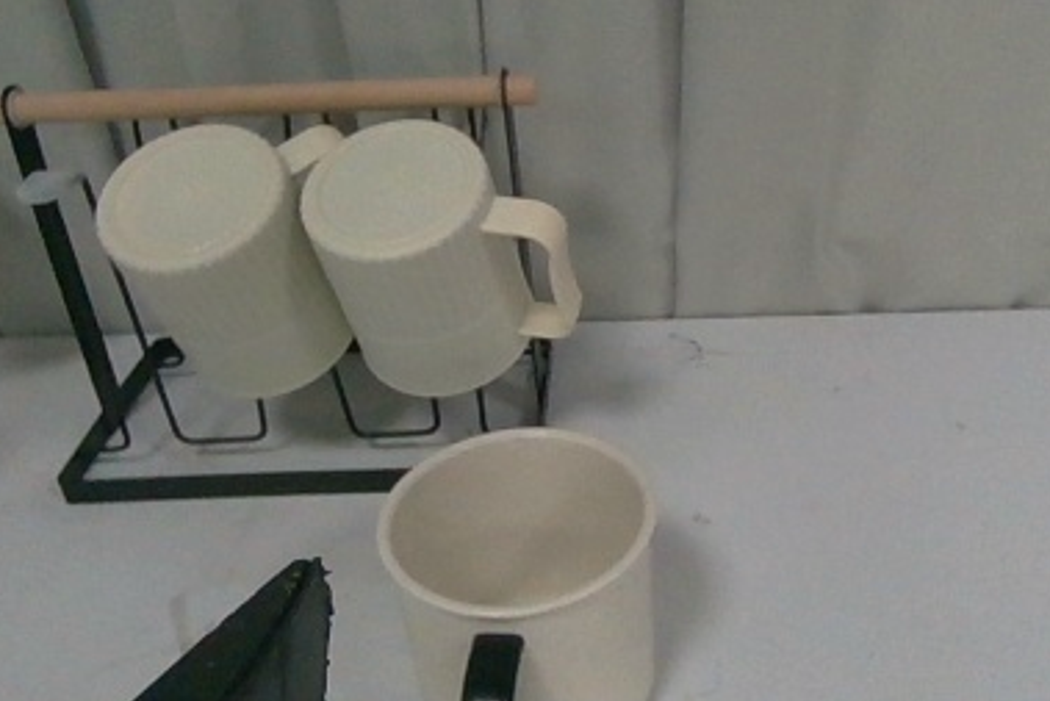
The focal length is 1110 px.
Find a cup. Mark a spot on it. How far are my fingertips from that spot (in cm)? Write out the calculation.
Where the fingertips would meet: pixel (733, 566), depth ≈ 10.0 cm
Cup: pixel (519, 527), depth ≈ 43.8 cm
Ahead = object depth − fingertip depth = 43.8 − 10.0 = 33.8 cm
Right of the fingertips ≈ -5.8 cm
Down from the fingertips ≈ 6.1 cm
Straight-line distance = √(ahead² + right² + down²) = √(33.8² + (-5.8)² + 6.1²) = 34.8 cm
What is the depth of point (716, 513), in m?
0.503
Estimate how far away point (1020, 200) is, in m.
0.601
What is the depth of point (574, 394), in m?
0.589
